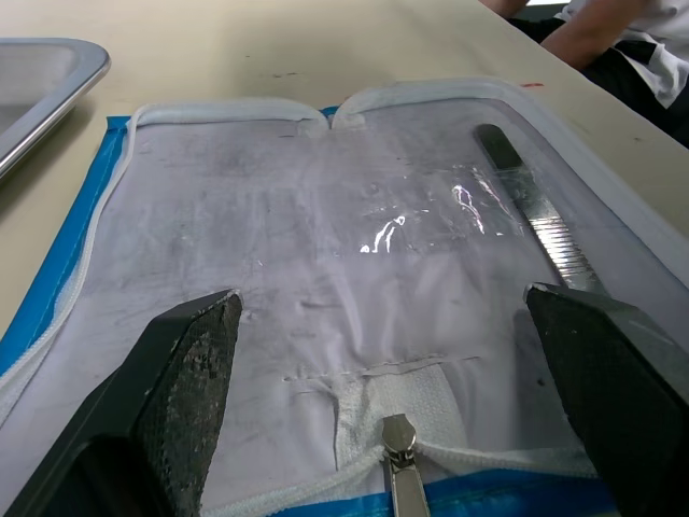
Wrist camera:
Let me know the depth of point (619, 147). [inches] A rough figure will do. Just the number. 6
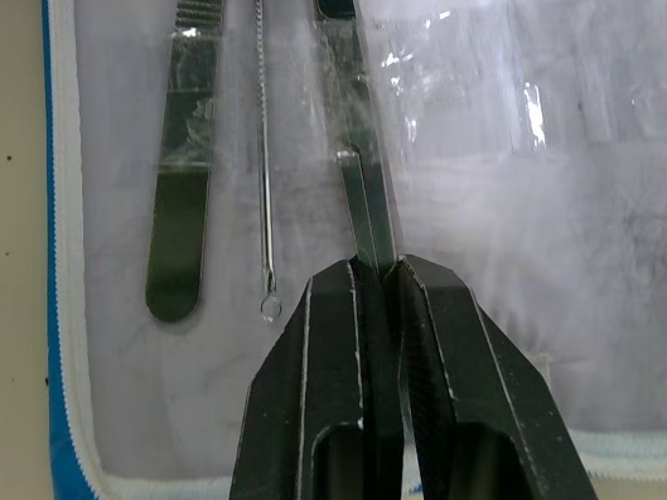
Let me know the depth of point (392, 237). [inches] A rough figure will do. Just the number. 4
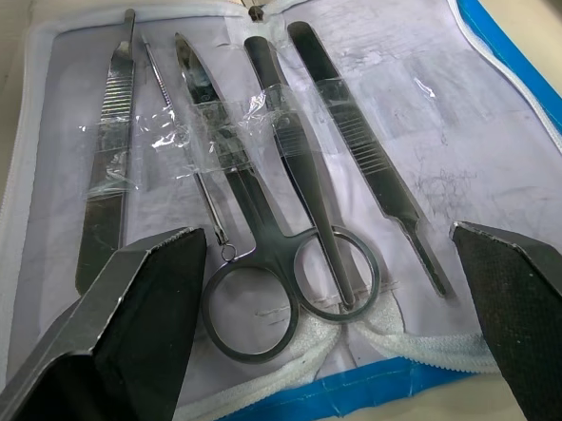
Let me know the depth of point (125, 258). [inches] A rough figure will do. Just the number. 3
